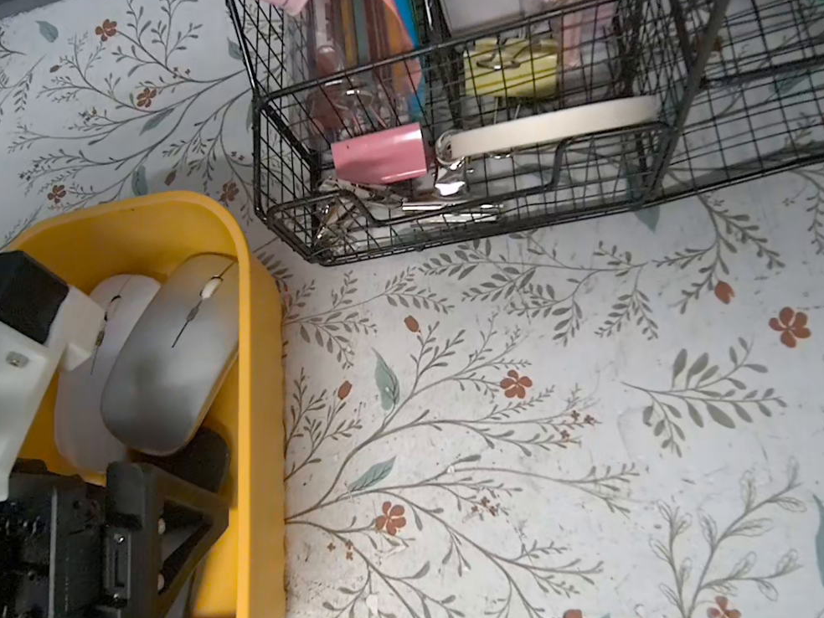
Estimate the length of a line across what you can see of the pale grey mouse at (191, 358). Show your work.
Actual size ≈ 5.9 cm
Endpoints: (134, 327), (225, 376)
Size in the image = √((225 − 134)² + (376 − 327)²) = 103 px
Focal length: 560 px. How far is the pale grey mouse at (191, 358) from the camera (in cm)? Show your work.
Distance from the camera = focal length × actual size / size in the image = 560 × 5.9 / 103 = 32.1 cm
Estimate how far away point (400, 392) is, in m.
0.307
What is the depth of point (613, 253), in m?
0.294
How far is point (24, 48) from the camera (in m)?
0.456
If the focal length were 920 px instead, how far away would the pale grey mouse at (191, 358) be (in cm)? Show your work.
Distance from the camera = focal length × actual size / size in the image = 920 × 5.9 / 103 = 52.7 cm
